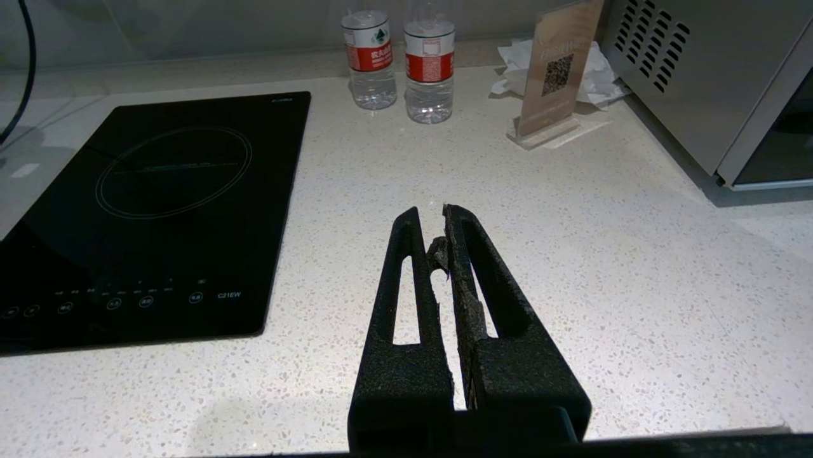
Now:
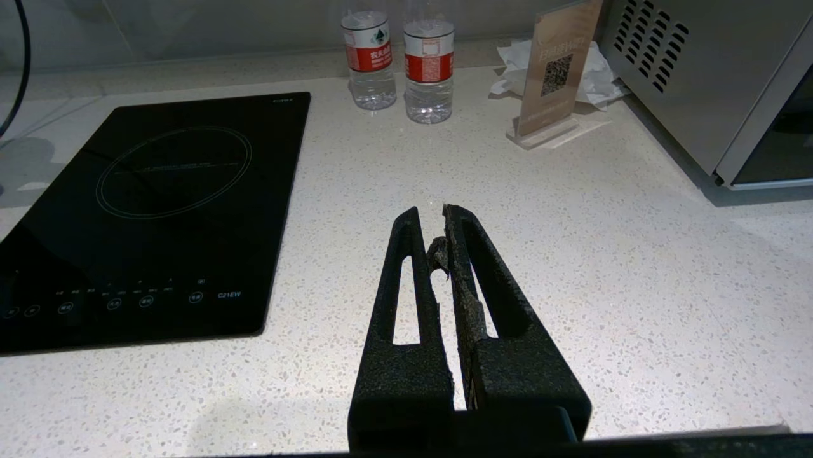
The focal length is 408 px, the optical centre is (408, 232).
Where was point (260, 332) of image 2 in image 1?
[260, 332]
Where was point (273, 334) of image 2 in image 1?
[273, 335]
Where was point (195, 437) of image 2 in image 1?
[195, 438]
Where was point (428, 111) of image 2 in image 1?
[428, 110]
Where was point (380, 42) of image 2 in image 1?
[380, 41]
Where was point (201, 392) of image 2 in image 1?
[200, 392]
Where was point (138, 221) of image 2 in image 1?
[138, 221]
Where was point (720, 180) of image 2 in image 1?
[721, 181]
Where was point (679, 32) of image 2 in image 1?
[680, 32]
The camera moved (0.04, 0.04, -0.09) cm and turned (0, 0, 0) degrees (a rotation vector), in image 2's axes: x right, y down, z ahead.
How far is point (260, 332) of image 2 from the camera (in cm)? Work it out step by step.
In image 1: (260, 332)
Lens distortion: small
Corrected for the turn = (260, 332) rotated by (0, 0, 0) degrees = (260, 332)
Shift in x = 260 - 260 = 0 px, too small to triangulate
Depth by eye ~ 34.5 cm
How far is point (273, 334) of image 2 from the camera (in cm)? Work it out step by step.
In image 1: (273, 335)
Lens distortion: small
Corrected for the turn = (273, 335) rotated by (0, 0, 0) degrees = (273, 335)
Shift in y = 335 - 334 = 1 px, too small to triangulate
Depth by eye ~ 34.3 cm
